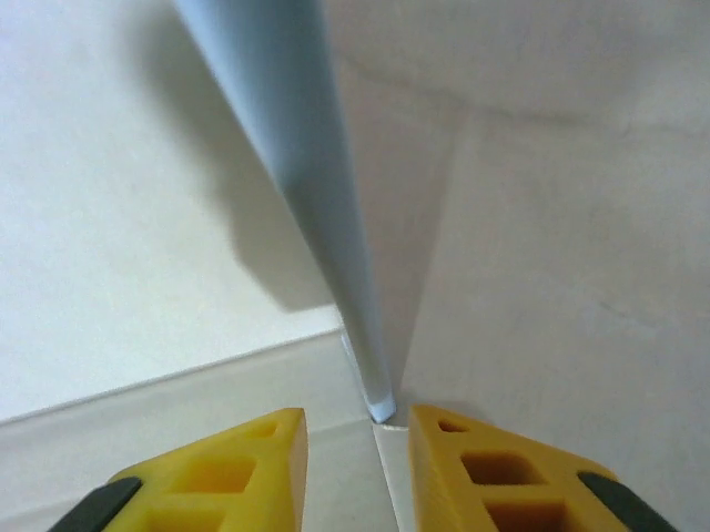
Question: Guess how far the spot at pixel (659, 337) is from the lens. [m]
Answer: 0.127m.

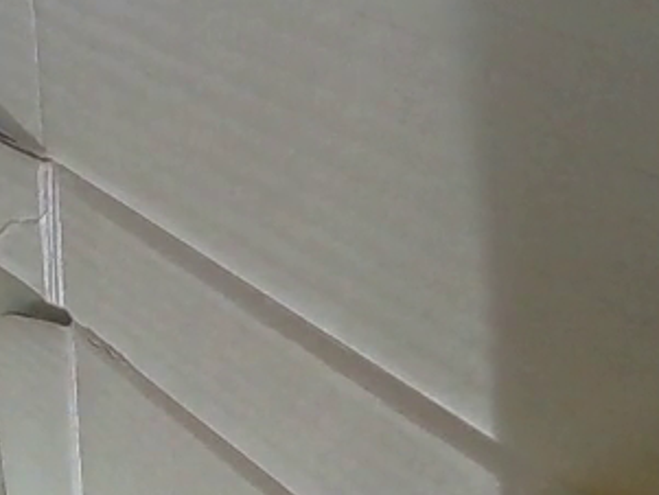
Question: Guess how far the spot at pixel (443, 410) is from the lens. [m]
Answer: 0.096m.

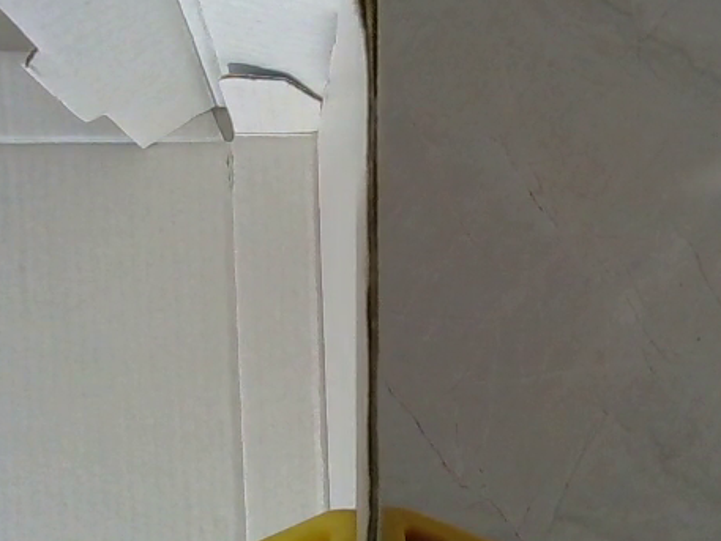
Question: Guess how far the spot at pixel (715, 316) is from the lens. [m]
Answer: 0.229m.

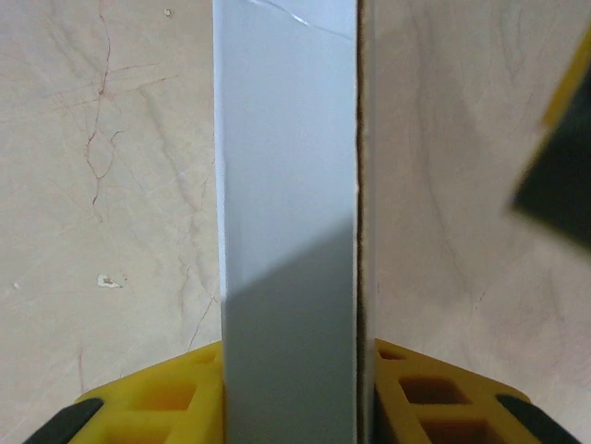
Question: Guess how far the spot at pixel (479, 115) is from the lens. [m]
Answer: 0.298m.

